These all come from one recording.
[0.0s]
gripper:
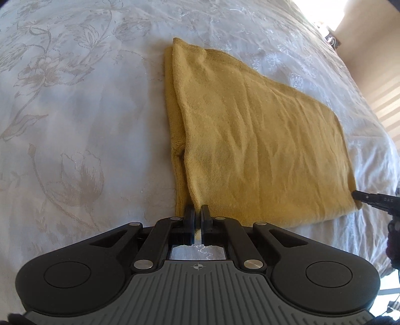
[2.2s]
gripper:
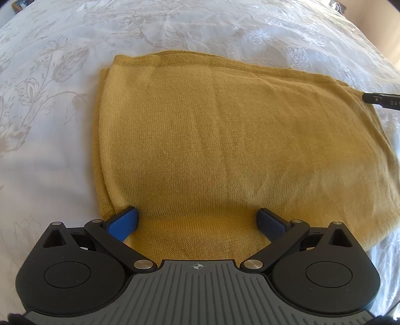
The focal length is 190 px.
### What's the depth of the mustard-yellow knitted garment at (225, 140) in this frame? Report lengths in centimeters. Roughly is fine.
Close to 14 cm.

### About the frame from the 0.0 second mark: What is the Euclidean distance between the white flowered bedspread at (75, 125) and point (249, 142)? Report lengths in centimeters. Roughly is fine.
17 cm

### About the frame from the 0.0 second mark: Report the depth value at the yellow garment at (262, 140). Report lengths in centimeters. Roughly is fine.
Depth: 20 cm.

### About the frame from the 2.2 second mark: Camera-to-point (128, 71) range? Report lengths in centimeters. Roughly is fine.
17 cm, roughly.

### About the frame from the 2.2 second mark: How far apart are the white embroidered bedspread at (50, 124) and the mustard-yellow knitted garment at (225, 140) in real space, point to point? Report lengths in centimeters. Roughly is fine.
I'd say 17 cm.

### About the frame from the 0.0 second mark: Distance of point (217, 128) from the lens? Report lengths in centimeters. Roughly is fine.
I'd estimate 17 cm.

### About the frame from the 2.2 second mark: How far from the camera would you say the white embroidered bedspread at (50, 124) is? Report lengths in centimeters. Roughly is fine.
Its depth is about 14 cm.

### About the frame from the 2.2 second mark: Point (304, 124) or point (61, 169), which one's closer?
Point (61, 169), it seems.

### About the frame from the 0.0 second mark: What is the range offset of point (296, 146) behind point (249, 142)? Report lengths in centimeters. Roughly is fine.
Close to 4 cm.

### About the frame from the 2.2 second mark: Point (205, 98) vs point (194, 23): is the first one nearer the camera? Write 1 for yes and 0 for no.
1

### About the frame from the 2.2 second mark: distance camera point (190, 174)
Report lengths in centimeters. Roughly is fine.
Looks like 13 cm.

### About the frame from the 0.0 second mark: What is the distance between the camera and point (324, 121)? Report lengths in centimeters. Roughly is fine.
Around 30 cm.

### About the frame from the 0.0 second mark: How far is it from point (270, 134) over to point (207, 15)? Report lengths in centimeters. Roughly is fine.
That's roughly 27 cm.

